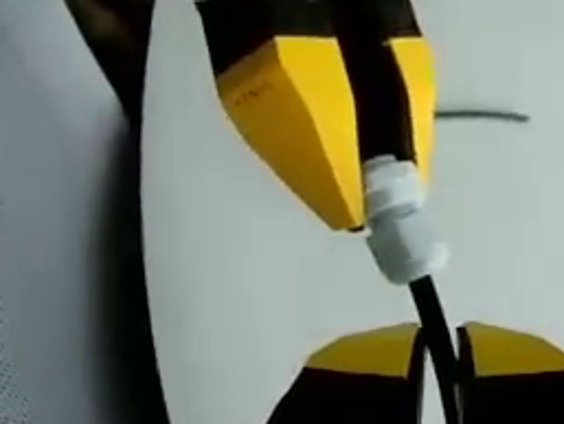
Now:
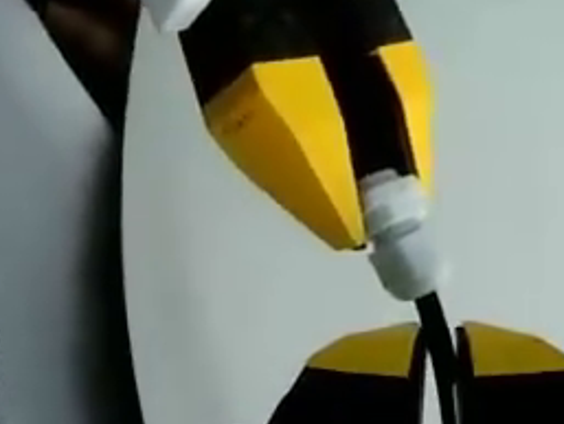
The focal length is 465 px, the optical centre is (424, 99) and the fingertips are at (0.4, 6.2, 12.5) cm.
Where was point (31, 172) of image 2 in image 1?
[47, 156]
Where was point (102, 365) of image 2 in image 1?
[117, 358]
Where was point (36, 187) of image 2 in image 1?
[53, 173]
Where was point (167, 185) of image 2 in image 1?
[187, 173]
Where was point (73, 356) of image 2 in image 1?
[89, 348]
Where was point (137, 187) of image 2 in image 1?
[155, 179]
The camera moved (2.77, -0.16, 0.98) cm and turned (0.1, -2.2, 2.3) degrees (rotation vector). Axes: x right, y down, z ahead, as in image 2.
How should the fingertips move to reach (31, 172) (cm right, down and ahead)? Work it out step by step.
In image 1: (47, 156)
Lens distortion: too large to triangulate
Depth ≈ 21.3 cm
Right of the camera ≈ -24.9 cm
Down from the camera ≈ 4.6 cm
From the fingertips = (right, down, depth) - fingertips = (-24.9, 4.6, 21.3) - (0.4, 6.2, 12.5) = (-25.3, -1.6, 8.8) cm
Between the fingers? no
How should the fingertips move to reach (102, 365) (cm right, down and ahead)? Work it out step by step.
In image 1: (117, 358)
Lens distortion: too large to triangulate
Depth ≈ 18.9 cm
Right of the camera ≈ -18.9 cm
Down from the camera ≈ 15.6 cm
From the fingertips = (right, down, depth) - fingertips = (-18.9, 15.6, 18.9) - (0.4, 6.2, 12.5) = (-19.3, 9.4, 6.4) cm
Between the fingers? no
